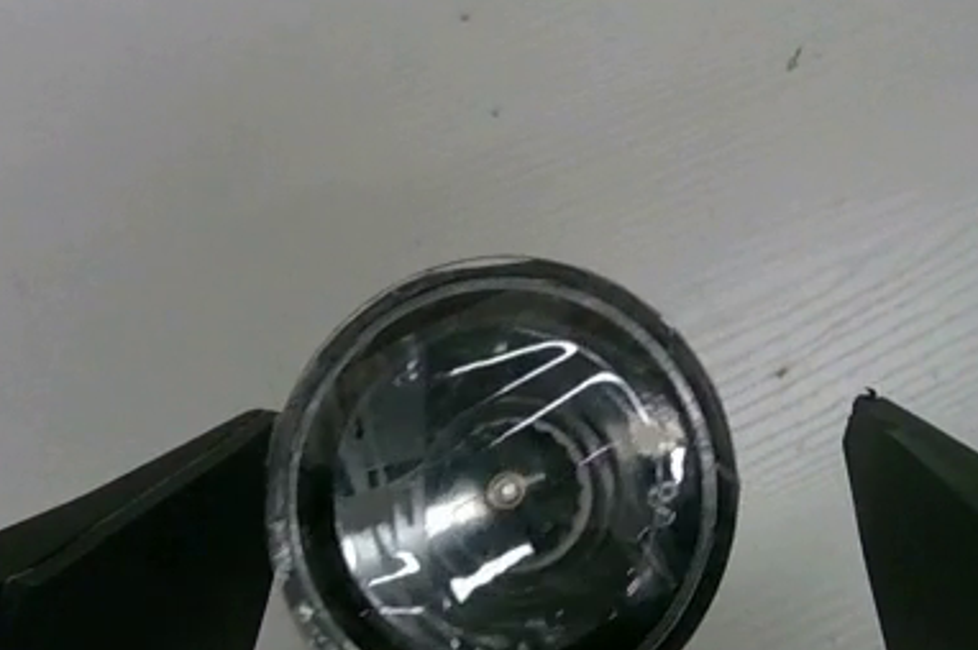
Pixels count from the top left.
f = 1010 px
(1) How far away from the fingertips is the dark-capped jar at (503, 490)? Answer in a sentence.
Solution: Distance from the claw tips to the dark-capped jar at (503, 490) is estimated at 2.1 cm.
